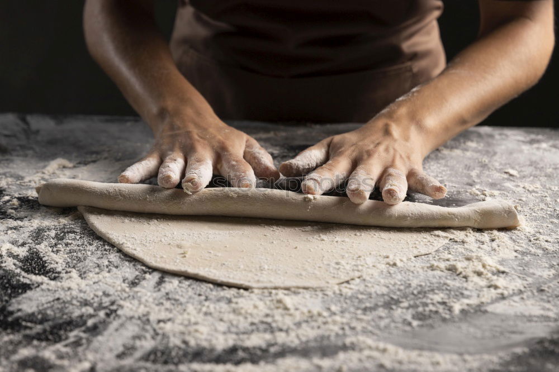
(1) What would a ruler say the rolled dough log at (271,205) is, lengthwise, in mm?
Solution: 534 mm
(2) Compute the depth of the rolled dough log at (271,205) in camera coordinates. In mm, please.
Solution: 871 mm
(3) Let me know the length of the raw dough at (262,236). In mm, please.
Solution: 516 mm
